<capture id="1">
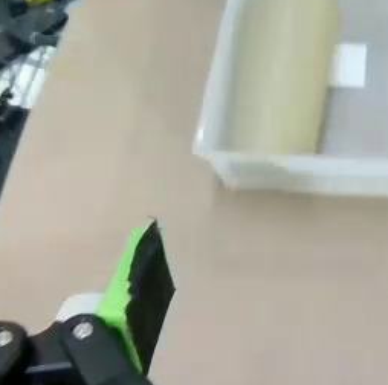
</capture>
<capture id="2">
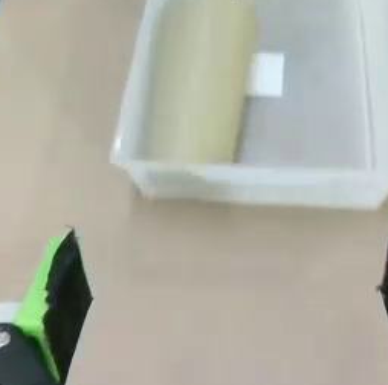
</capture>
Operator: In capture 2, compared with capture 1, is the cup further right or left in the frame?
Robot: left
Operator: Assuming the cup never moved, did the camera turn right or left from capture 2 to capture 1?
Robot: left
